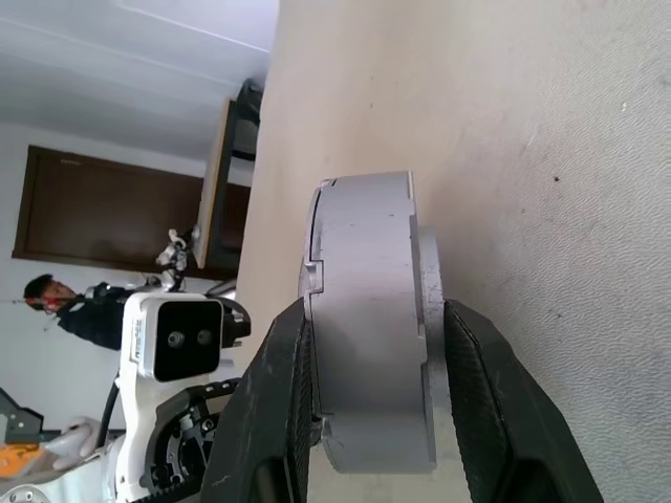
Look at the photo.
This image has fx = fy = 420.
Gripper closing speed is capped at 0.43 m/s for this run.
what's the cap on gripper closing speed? 0.43 m/s
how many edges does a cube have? 12 edges
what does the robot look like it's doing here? It's gripping a grey rounded part at the tabletop, either picking it up or placing it.
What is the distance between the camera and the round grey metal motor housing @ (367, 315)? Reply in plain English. From the lens, the round grey metal motor housing @ (367, 315) is about 8.7 centimetres away.
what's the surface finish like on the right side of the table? Fine pebbled, leather-like grain
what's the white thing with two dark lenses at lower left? It looks like a stereo or depth camera mounted on a robot arm.
